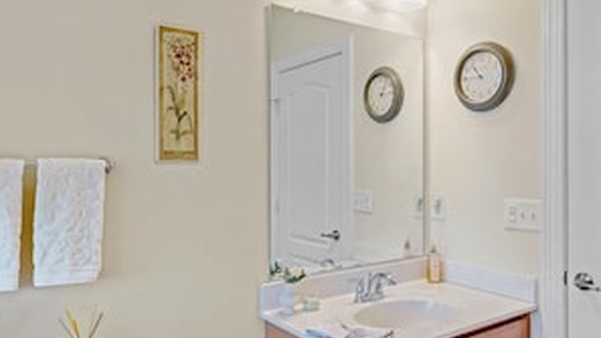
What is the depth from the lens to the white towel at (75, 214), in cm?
144.8
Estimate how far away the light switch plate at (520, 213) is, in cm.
202.7
